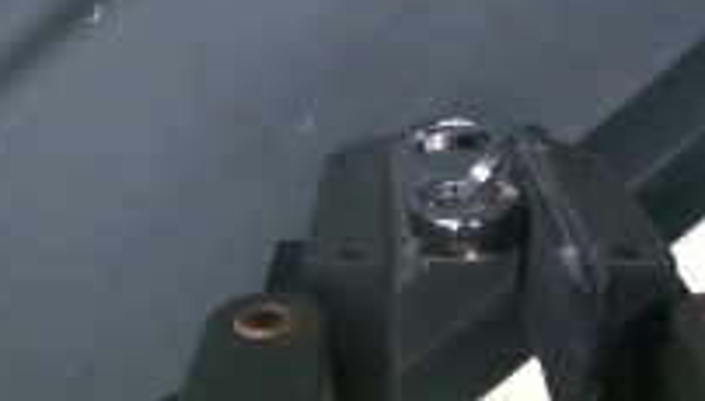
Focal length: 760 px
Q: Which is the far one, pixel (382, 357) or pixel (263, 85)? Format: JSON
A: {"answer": "pixel (263, 85)"}
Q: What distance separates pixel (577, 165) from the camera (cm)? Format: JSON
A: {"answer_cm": 9.8}
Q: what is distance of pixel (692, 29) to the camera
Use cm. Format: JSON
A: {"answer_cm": 16.2}
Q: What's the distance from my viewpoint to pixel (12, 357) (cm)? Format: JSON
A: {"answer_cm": 16.7}
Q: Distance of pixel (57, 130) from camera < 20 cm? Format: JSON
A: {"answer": true}
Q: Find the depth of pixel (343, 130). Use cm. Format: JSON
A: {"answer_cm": 16.2}
